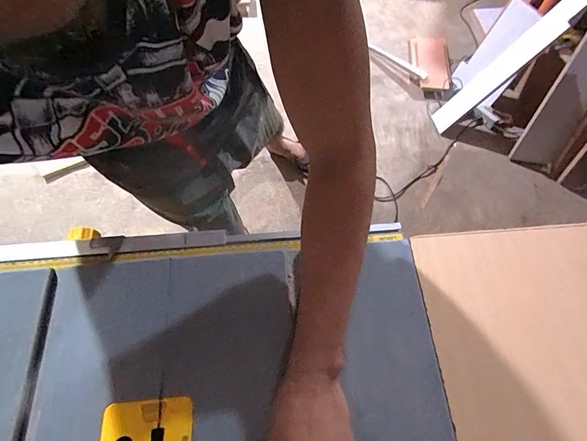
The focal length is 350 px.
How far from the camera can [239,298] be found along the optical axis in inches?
18.02

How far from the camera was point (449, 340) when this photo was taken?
1.369ft

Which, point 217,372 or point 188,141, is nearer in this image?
point 217,372

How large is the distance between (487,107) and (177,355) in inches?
60.10

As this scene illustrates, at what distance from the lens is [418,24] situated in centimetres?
173.6

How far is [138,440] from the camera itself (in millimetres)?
383

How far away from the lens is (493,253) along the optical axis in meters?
0.472

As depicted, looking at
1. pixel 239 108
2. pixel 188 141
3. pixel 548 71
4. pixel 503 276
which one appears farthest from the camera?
pixel 548 71

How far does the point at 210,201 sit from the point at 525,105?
55.71 inches

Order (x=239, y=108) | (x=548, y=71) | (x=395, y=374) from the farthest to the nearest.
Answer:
(x=548, y=71) > (x=239, y=108) > (x=395, y=374)

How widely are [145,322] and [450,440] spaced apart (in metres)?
0.381

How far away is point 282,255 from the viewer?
48.0 centimetres

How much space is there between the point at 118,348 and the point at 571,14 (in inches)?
60.29

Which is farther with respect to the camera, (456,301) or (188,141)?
(188,141)

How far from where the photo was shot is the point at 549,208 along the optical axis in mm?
1309

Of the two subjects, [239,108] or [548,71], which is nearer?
[239,108]

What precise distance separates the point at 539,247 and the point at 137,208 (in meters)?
1.273

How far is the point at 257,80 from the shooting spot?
2.442ft

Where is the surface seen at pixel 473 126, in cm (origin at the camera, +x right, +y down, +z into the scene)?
(77.1, -39.7, 147.2)

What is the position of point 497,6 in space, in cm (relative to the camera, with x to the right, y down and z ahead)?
(95.3, -99.4, 163.0)

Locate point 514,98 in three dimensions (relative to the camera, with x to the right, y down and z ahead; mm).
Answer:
(990, -545, 1539)

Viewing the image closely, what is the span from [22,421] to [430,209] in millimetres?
1282

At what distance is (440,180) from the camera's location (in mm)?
1383
